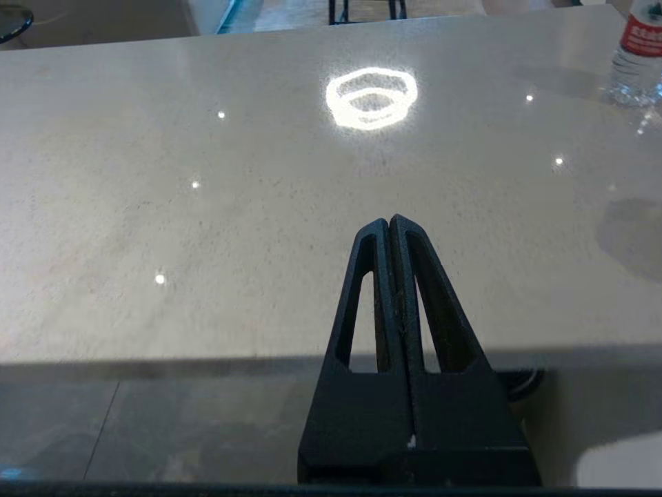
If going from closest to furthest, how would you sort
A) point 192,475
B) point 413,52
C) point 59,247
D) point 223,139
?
point 59,247, point 223,139, point 413,52, point 192,475

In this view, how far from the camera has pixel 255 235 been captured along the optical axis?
0.417 metres

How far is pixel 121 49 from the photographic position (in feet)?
2.404

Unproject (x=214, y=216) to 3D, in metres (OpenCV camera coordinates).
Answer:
(-0.115, -0.031, 0.441)

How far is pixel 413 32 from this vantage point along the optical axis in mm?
670

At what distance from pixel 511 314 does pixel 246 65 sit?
1.711ft

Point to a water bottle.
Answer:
(647, 49)

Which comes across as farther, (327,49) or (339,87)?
(327,49)

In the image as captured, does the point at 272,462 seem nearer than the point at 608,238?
No

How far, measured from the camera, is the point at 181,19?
6.811 feet

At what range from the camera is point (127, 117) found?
0.584 m

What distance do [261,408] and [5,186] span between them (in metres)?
0.825

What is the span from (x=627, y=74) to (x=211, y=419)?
1130 mm

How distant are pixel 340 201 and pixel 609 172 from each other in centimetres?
26.9

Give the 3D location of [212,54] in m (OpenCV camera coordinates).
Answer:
(-0.184, -0.301, 0.688)

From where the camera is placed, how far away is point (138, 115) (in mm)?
586

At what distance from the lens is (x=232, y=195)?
0.460 m

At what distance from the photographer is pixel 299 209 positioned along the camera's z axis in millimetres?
433
